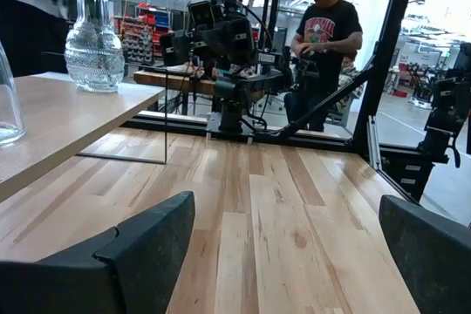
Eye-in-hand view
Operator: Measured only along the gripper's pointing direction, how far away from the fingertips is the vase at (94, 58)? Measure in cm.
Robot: 32.2 centimeters
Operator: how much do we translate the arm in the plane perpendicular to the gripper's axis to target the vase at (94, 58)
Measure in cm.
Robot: left 25.3 centimeters, then up 5.5 centimeters
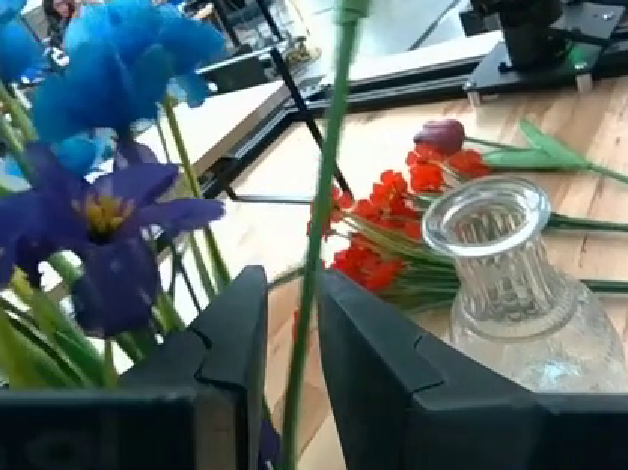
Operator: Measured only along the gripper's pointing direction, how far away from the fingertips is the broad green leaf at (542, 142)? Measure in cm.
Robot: 31.2 centimeters
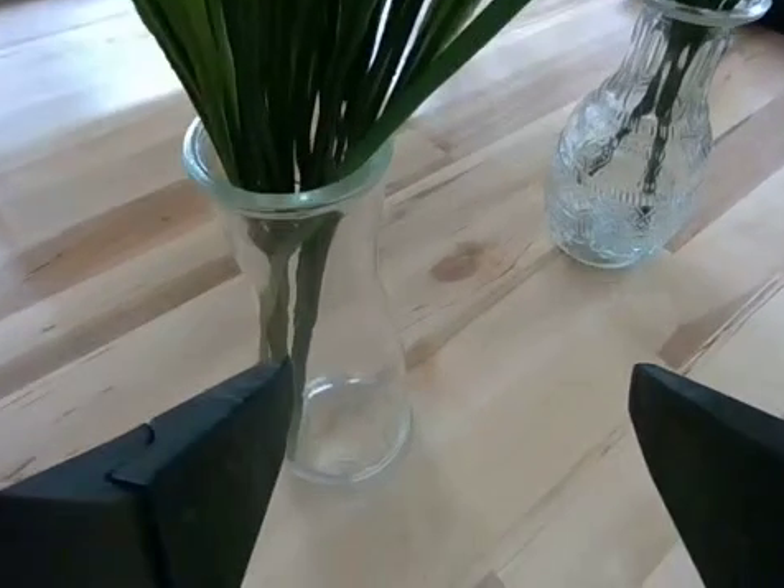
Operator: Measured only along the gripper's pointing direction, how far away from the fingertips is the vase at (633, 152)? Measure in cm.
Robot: 15.2 centimeters
